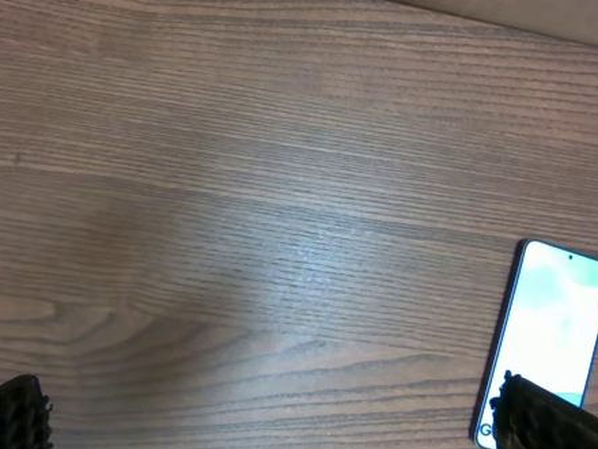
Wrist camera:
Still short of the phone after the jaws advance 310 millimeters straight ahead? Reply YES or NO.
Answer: NO
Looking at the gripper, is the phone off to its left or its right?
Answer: For the phone, it's right.
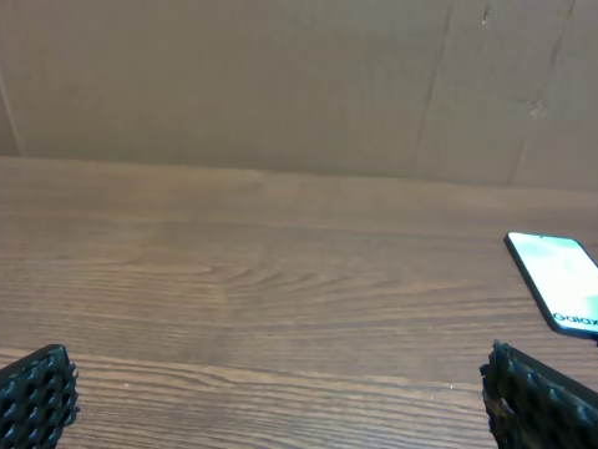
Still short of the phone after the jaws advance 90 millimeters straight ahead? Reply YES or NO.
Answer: YES
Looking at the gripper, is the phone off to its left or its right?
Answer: For the phone, it's right.
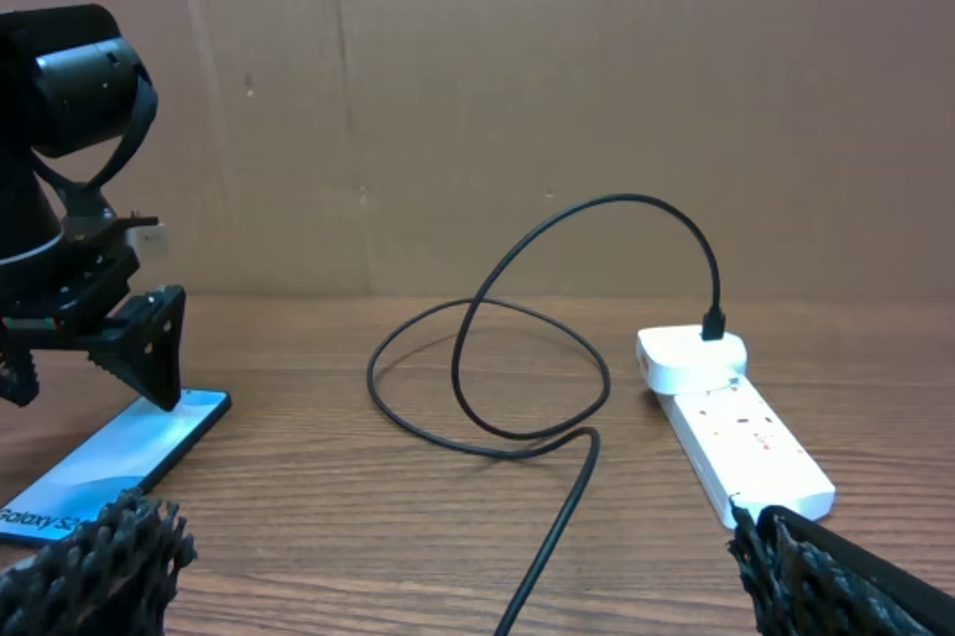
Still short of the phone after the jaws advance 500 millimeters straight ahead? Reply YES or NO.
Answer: NO
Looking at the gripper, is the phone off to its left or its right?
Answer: For the phone, it's left.
